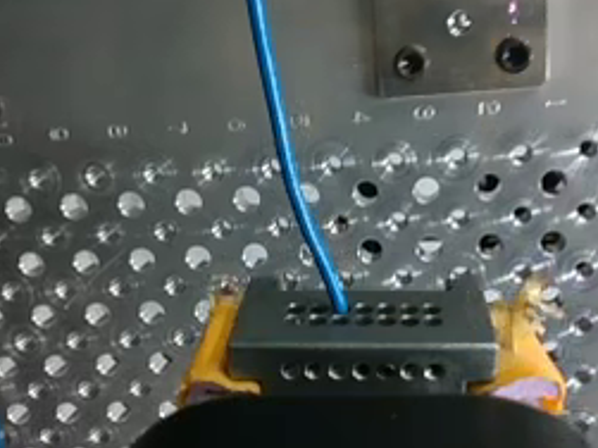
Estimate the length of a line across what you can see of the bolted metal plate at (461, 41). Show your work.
True size ≈ 5.0 cm
Opposite edges: (375, 41), (544, 41)
Size in the image = 544 - 375 = 169 px
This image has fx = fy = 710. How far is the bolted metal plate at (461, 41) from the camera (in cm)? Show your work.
Depth = focal length * true size / size in the image = 710 * 5.0 / 169 = 21.0 cm
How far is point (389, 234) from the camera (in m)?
0.239
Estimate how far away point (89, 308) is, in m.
0.258
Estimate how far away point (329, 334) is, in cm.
11.5
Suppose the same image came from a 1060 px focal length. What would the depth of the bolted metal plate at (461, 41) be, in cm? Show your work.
Depth = focal length * true size / size in the image = 1060 * 5.0 / 169 = 31.4 cm
